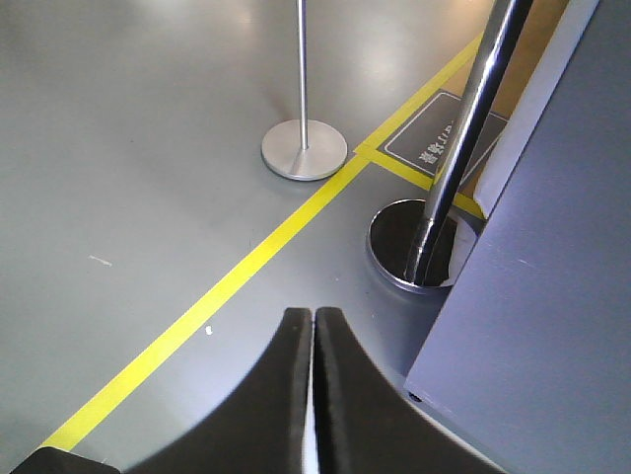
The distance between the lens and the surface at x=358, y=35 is 2.19 m.
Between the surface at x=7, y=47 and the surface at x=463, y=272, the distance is 2.14 m.
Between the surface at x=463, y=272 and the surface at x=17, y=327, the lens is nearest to the surface at x=463, y=272.
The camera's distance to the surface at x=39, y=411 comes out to 1.01 m.
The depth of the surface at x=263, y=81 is 1.89 m.
